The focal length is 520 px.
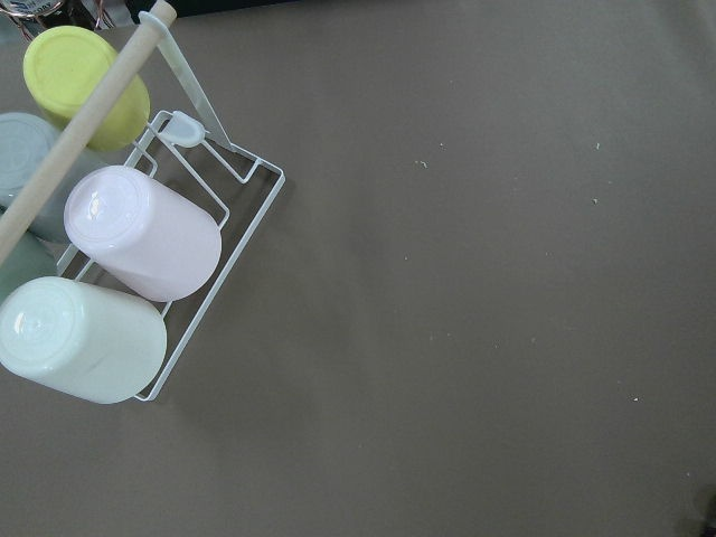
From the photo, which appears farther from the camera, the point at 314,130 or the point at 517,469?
the point at 314,130

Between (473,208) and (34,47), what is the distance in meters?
0.35

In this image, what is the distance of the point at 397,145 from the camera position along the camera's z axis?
0.48 meters

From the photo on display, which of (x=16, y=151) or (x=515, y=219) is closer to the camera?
(x=16, y=151)

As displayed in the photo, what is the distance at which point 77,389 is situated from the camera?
31.4cm

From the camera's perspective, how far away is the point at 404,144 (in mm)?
486

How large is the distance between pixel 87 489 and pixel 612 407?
17.07 inches

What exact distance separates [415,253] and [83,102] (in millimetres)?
277

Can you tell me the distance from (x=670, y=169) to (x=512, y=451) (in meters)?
0.30

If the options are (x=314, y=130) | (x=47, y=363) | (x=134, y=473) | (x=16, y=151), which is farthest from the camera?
(x=314, y=130)

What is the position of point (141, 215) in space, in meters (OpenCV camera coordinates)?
(-0.126, -0.033, 0.302)

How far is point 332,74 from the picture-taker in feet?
1.65

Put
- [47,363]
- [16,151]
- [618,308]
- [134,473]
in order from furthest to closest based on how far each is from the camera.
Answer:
1. [618,308]
2. [134,473]
3. [16,151]
4. [47,363]

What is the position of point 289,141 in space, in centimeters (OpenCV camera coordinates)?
(-6.5, -12.1, 48.6)

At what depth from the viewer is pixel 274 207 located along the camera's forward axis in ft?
1.54

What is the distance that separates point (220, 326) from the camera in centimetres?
44.7

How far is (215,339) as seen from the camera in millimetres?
444

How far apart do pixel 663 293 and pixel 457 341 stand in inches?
7.42

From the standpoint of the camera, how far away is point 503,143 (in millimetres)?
487

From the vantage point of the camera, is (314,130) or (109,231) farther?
(314,130)

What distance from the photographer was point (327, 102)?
0.49m

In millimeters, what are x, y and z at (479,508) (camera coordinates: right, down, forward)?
(96, 189, 415)

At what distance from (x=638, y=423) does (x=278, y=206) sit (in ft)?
1.18
